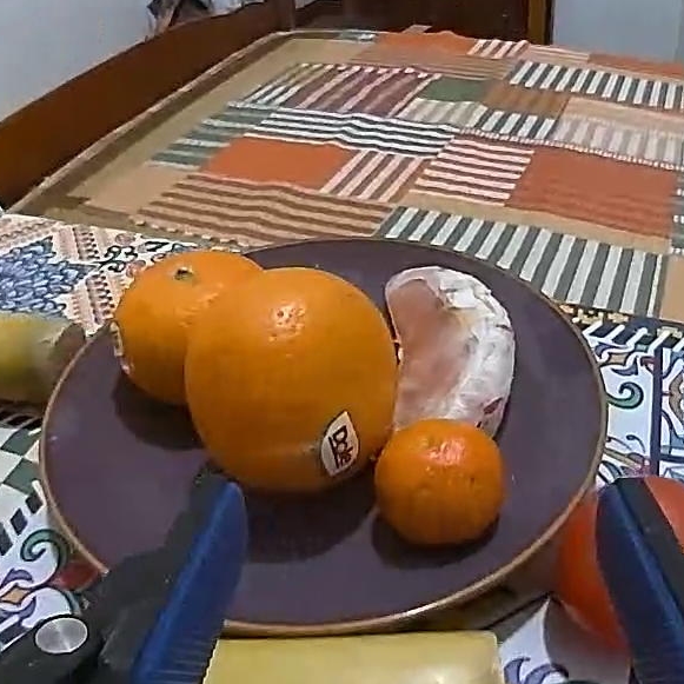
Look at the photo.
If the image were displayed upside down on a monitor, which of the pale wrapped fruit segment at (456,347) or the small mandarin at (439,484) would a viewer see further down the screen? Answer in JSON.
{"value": "the pale wrapped fruit segment"}

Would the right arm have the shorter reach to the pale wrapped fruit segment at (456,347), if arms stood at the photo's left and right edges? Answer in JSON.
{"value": "yes"}

